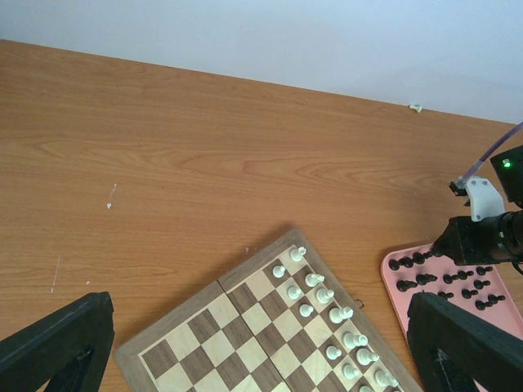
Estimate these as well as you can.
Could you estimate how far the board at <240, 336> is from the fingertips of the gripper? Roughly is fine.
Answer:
~33 centimeters
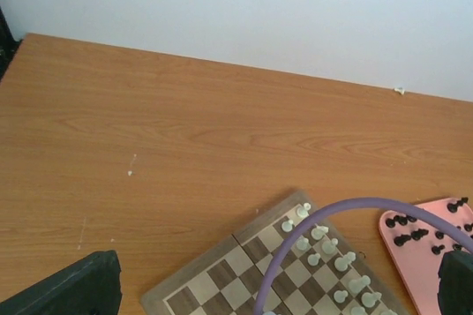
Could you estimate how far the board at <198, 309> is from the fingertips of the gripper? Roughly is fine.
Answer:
~38 centimeters
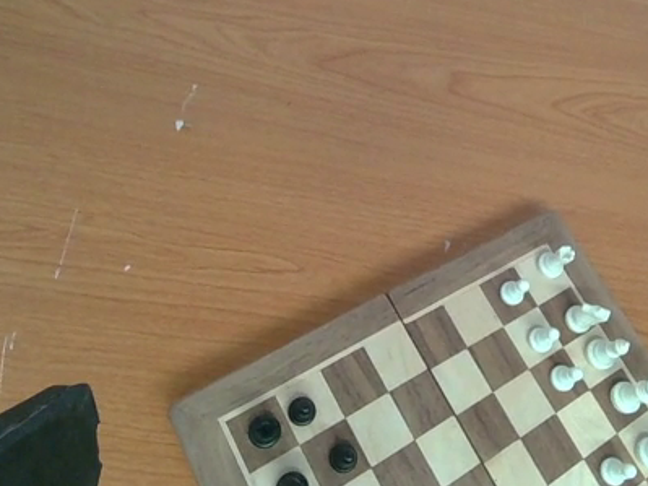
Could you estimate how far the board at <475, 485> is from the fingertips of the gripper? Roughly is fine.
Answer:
~30 centimeters
